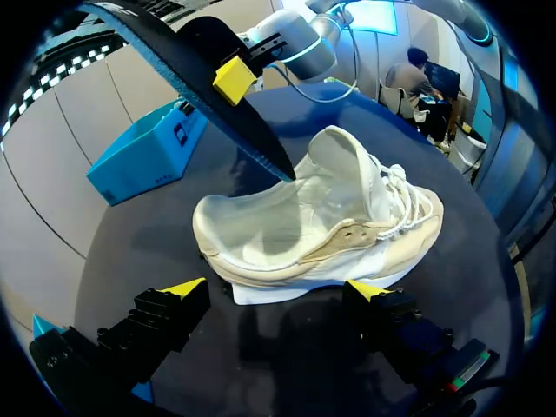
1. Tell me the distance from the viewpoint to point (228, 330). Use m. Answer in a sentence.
Point (228, 330) is at a depth of 0.175m.
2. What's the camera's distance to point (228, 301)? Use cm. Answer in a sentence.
Point (228, 301) has a depth from the camera of 19.9cm.
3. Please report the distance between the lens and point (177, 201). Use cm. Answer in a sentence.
Point (177, 201) sits 33.4cm from the camera.
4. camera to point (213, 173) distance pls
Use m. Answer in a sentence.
Point (213, 173) appears at a camera distance of 0.370m.
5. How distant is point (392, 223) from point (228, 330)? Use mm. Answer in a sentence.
As the crow flies, point (228, 330) to point (392, 223) is 199mm.
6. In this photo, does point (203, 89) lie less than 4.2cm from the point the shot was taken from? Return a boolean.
false
